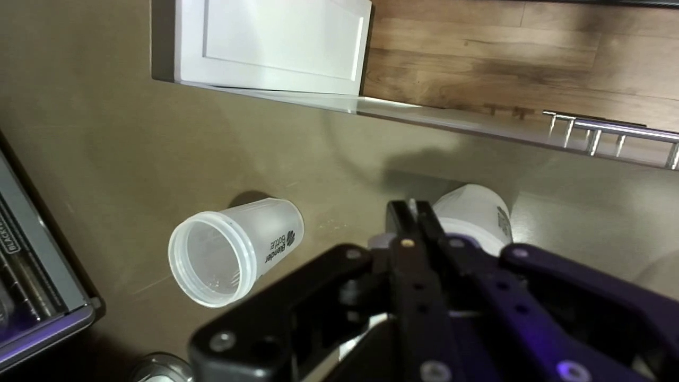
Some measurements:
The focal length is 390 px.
depth offset pixel (170, 57) relative to pixel (220, 271) (inches) = 5
depth offset pixel (487, 64) relative to pixel (193, 305) (inches) = 24
depth offset pixel (204, 276) relative to pixel (537, 303) (inches) = 12
pixel (527, 53) depth value (inches) = 45
straight-line distance pixel (204, 276) to pixel (487, 64) (inches) = 43
range pixel (220, 271) to pixel (537, 303) (inches) = 14
